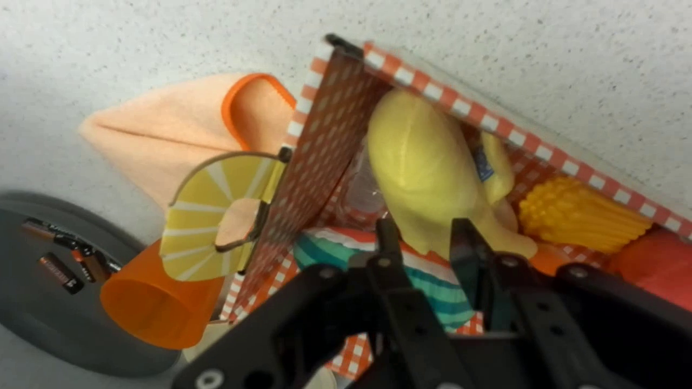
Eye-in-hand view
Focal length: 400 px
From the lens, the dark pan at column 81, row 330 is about 0.426 m away.
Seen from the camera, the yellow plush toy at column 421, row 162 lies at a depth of 0.163 m.
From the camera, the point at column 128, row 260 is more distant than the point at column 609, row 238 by 0.114 m.
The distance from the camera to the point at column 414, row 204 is 0.173 m.
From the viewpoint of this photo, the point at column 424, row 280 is 0.189 m away.
